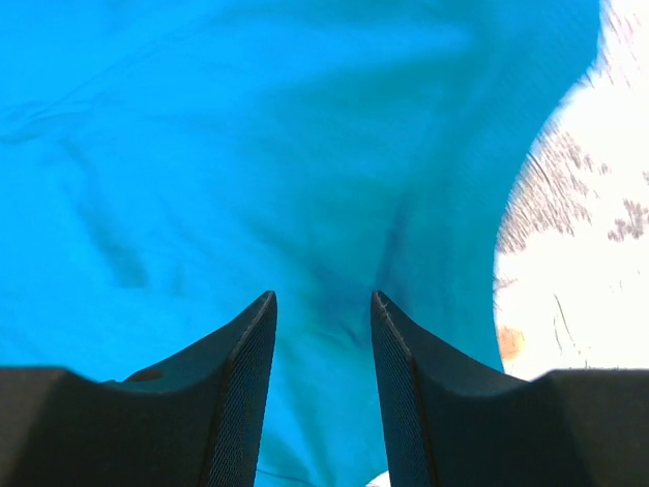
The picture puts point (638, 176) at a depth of 5.9in.
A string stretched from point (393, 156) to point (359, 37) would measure 1.9in.
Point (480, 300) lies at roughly 7.3in from the camera.
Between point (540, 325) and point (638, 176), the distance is 2.9in.
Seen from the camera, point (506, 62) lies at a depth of 5.7in.
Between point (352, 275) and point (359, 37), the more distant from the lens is point (352, 275).
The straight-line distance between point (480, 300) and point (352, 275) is 2.4in.
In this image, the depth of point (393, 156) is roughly 6.6in.
